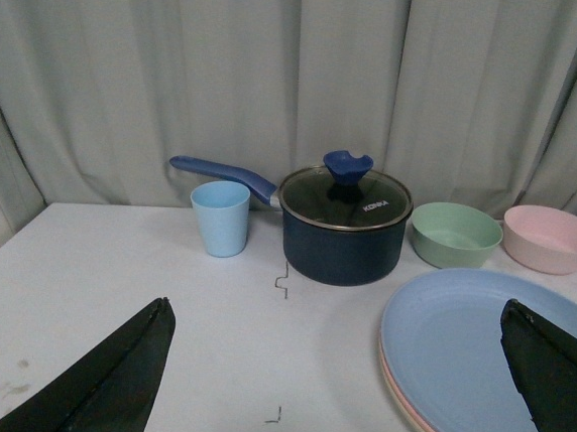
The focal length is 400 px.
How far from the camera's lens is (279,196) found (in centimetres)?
50.8

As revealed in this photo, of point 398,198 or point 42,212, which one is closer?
point 398,198

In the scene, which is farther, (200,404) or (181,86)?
(181,86)

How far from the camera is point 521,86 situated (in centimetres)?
51.8

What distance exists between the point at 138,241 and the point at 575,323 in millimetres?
551

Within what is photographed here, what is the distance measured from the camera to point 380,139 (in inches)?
21.84

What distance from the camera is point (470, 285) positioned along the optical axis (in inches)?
18.28

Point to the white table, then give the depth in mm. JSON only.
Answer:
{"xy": [102, 273], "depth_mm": 522}

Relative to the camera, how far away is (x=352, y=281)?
1.628 feet

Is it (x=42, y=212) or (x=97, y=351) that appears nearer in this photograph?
(x=97, y=351)

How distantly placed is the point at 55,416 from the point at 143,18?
51.2 centimetres

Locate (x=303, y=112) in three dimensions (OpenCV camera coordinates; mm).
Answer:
(20, -137, 534)

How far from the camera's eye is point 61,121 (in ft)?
1.85

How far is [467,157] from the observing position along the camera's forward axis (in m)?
0.58

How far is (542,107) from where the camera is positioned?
51.7cm

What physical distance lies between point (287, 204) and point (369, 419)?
0.817 ft

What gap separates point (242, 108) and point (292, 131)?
7.4cm

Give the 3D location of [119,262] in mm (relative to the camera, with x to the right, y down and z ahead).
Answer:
(-227, 63, 543)
